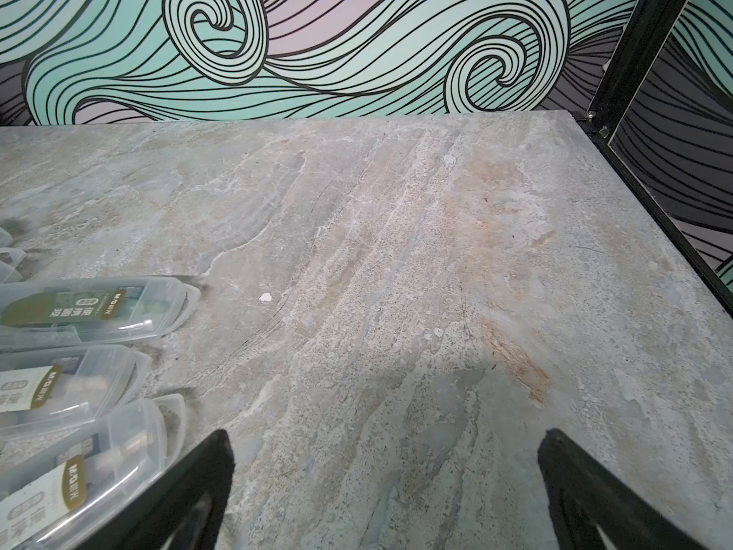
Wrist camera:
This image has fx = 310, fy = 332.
**depth check: the point at (349, 179) beyond the point at (550, 69)? Write 1 for yes and 0 for no.**
0

**What's the depth of the point at (714, 527) in this frame?**
approx. 13.6 cm

**Depth reading at the point at (560, 452)?**
approx. 8.5 cm

**Can you tell how far the point at (243, 477) is from the camera?**
approx. 15.7 cm

**Find the distance between the point at (146, 348) and the camera.**
approx. 20.1 cm

